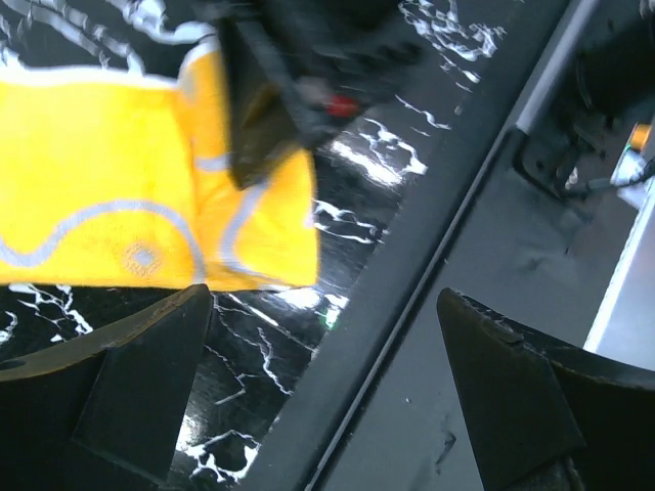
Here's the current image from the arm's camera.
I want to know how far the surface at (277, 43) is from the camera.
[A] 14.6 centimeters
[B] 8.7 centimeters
A

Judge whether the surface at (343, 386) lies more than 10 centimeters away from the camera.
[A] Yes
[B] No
A

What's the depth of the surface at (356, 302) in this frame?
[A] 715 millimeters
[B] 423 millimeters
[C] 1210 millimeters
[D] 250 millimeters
D

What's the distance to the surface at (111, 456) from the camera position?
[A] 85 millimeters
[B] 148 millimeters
A

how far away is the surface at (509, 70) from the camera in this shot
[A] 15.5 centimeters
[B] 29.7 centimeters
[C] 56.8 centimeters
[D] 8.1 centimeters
B

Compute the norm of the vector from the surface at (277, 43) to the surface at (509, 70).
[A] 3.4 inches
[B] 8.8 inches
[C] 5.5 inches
B

